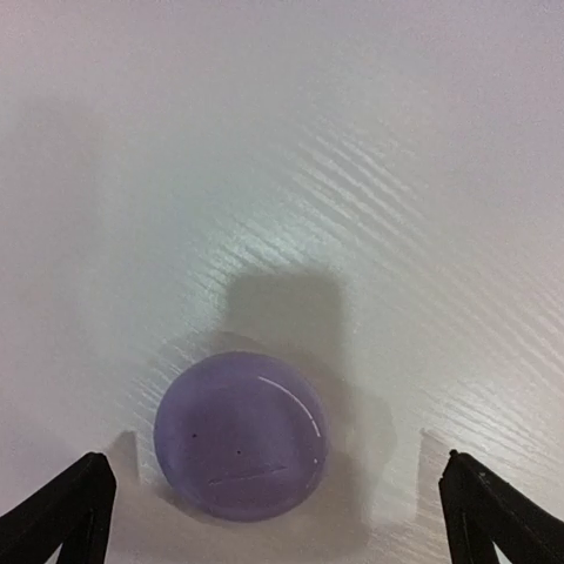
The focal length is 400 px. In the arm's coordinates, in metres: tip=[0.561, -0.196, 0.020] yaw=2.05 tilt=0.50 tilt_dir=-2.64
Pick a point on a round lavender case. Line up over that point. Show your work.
Round lavender case: at (240, 440)
Where the gripper would land: (276, 480)
Offset right in the picture ≈ -0.010 m
Offset up in the picture ≈ 0.012 m
Picture right, in the arm's axes = (cos(yaw), sin(yaw)) = (cos(2.05), sin(2.05)) = (-0.461, 0.887)
Picture up, in the arm's axes = (-sin(yaw), cos(yaw)) = (-0.887, -0.461)
Move = offset right × picture right + offset up × picture up = -0.010 × (-0.461, 0.887) + 0.012 × (-0.887, -0.461) = (-0.006, -0.014) m
New position = tip + move = (0.561, -0.196) + (-0.006, -0.014) = (0.555, -0.210) m
Distance to move = √((-0.006)² + (-0.014)²) = 0.015 m
Lined up to begin with (within 0.02 m)? 0.015 < 0.02, so yes
